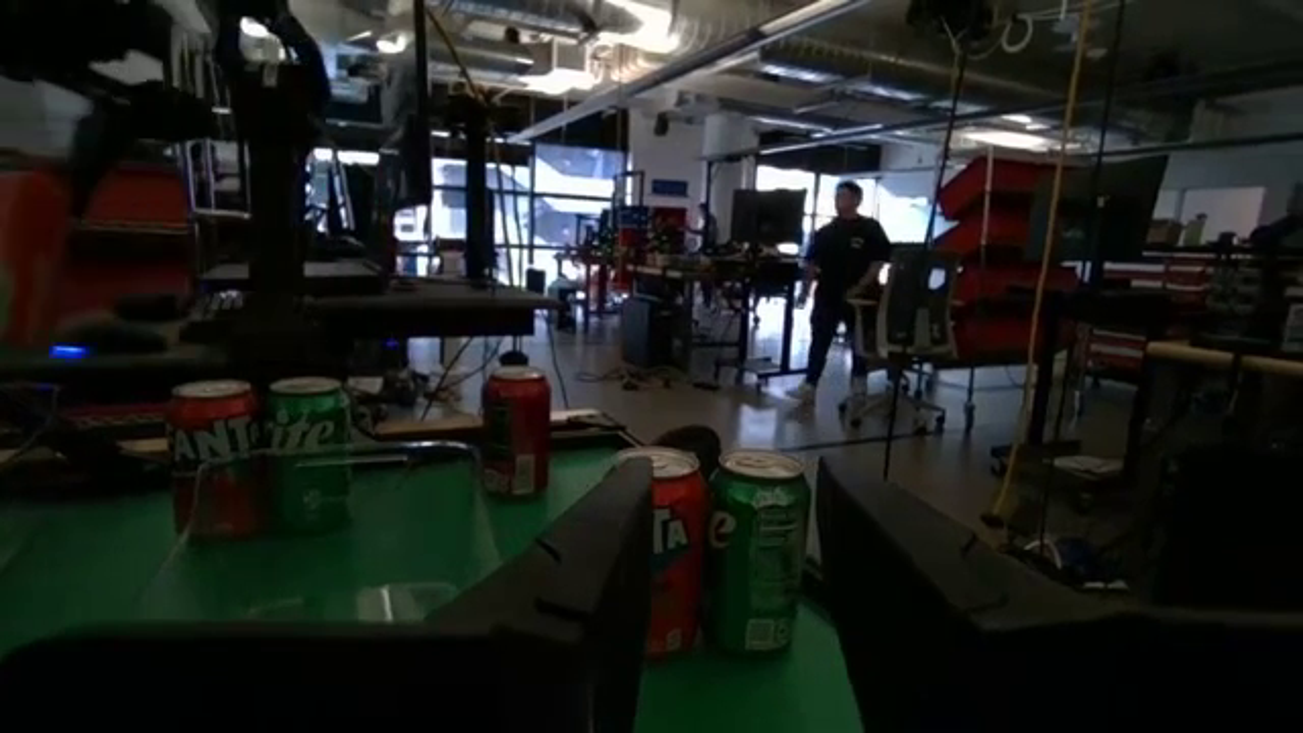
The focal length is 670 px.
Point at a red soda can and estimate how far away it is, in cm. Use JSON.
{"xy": [214, 406], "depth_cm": 50.0}
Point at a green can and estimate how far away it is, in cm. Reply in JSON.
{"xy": [758, 487], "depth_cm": 39.9}
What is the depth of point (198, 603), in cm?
45.1
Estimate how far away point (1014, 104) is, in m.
5.135
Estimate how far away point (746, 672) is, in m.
0.409
